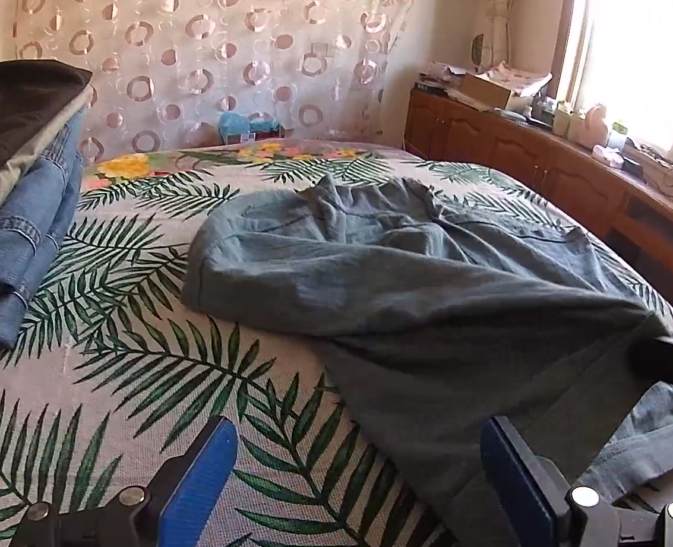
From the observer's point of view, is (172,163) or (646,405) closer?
(646,405)

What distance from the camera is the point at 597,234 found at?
1.108m

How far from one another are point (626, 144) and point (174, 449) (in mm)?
1840

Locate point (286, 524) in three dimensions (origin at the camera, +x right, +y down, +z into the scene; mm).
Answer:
(-19, 88, 108)

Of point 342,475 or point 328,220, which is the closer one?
point 342,475

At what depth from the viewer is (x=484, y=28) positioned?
5.760ft

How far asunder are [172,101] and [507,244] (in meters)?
1.963

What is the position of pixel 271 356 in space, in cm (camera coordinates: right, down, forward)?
(-3.2, 4.0, 17.6)

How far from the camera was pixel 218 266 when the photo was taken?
196mm

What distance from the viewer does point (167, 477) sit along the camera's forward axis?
7.5 centimetres

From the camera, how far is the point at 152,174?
3.457 feet

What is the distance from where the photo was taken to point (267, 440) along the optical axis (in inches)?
5.40

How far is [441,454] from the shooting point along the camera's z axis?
0.411 ft

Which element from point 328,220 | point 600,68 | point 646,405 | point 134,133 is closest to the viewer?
point 646,405

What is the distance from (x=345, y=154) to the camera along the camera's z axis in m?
1.305

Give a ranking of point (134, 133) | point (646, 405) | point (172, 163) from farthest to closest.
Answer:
point (134, 133) → point (172, 163) → point (646, 405)

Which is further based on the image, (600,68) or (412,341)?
(600,68)

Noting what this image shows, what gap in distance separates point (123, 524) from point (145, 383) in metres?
0.106

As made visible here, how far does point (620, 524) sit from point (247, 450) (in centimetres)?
13.1

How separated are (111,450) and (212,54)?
80.18 inches

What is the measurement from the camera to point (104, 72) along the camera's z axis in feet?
4.701

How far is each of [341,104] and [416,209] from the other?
1908mm

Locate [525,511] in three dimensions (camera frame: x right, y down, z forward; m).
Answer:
(0.045, 0.056, 0.065)
